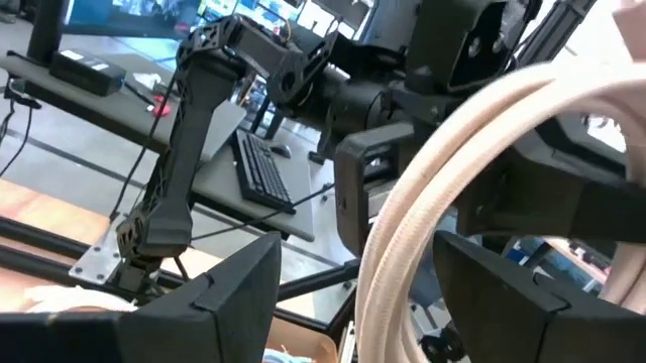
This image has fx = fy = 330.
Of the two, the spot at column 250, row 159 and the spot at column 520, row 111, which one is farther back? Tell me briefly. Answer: The spot at column 250, row 159, by depth.
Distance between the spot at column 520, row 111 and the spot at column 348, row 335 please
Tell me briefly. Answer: About 58 cm apart.
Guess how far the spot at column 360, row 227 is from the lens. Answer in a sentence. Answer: The spot at column 360, row 227 sits about 14 cm away.
